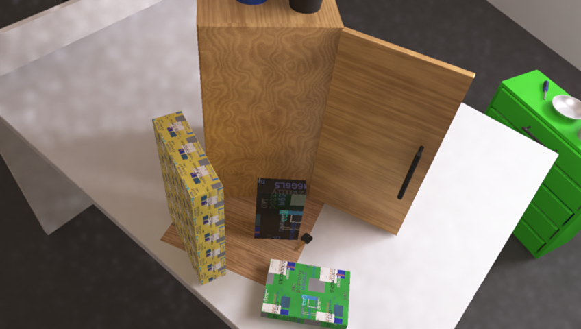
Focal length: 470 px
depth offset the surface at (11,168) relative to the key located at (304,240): 0.460 m.
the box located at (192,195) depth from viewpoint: 0.746 m.
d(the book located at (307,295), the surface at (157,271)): 0.979 m.
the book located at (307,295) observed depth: 0.955 m.
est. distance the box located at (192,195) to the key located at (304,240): 0.386 m.
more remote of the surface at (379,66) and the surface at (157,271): The surface at (157,271).
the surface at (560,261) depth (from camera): 1.953 m.
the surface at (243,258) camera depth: 1.024 m.
